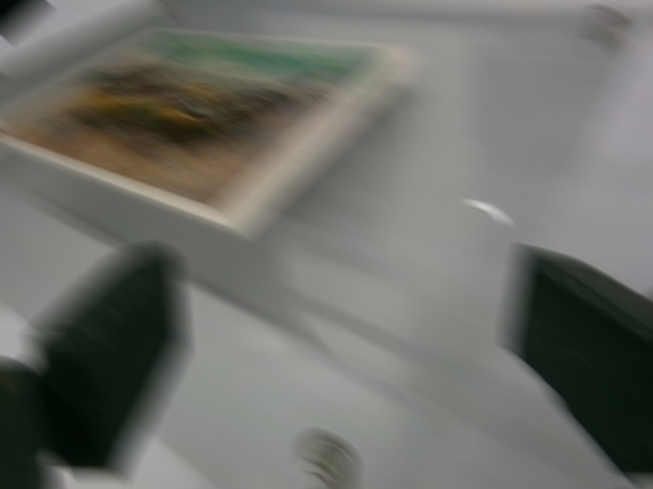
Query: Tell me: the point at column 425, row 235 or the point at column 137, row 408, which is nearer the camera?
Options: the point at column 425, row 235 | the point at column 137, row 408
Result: the point at column 137, row 408
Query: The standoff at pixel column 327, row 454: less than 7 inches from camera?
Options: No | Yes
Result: Yes
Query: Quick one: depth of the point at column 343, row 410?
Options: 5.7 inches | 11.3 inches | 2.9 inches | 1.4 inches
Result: 5.7 inches
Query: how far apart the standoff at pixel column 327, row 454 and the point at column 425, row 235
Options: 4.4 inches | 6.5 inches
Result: 4.4 inches
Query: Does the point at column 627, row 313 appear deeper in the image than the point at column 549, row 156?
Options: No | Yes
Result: No
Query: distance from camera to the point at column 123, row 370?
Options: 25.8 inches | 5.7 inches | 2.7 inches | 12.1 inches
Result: 2.7 inches
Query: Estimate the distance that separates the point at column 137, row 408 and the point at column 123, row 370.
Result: 0.4 inches
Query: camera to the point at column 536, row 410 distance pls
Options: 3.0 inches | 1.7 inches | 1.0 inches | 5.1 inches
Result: 5.1 inches
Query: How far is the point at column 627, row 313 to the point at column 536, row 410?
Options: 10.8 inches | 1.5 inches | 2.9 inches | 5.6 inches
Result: 2.9 inches
